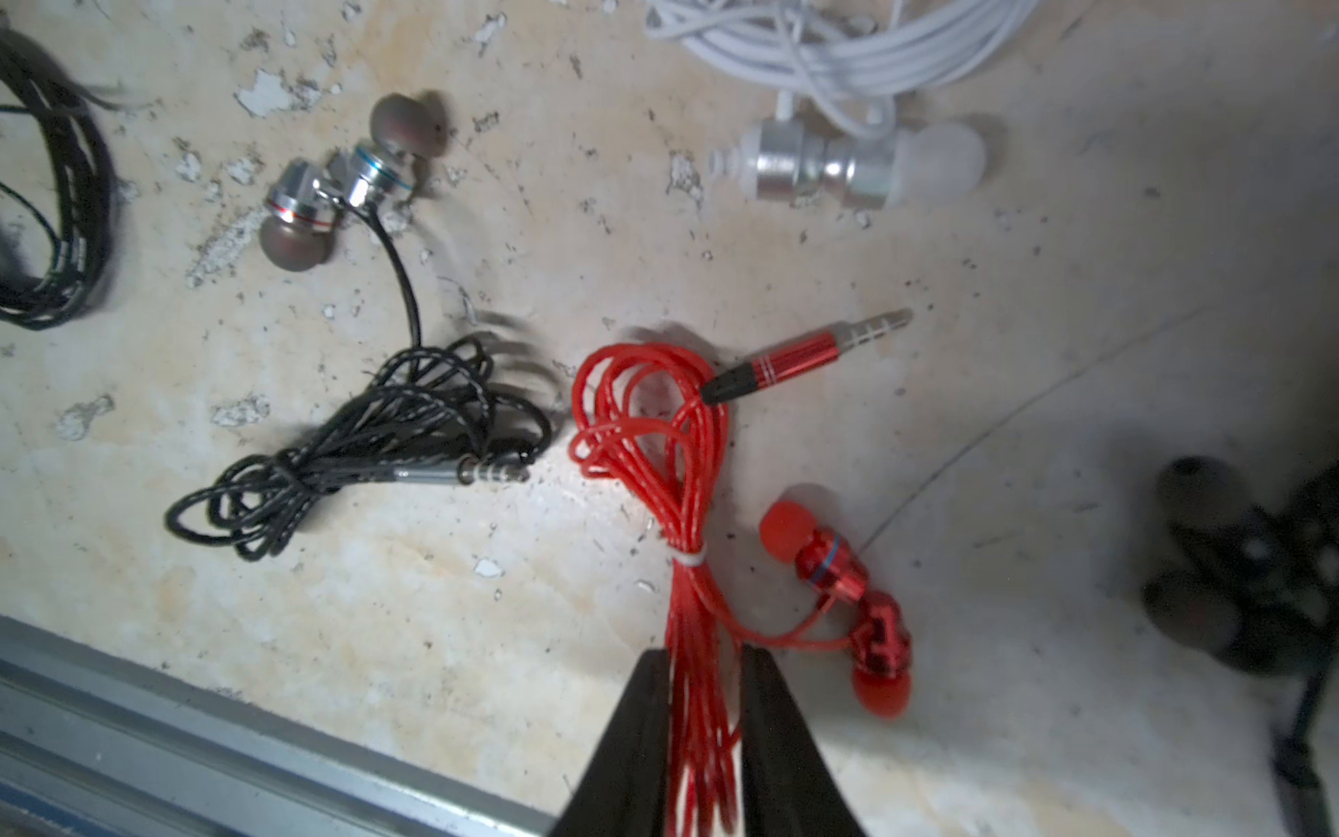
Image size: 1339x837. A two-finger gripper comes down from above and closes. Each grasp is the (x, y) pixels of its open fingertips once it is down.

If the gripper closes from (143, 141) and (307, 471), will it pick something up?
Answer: No

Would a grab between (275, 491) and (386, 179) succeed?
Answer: No

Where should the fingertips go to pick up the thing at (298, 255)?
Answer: [[254, 153], [432, 514]]

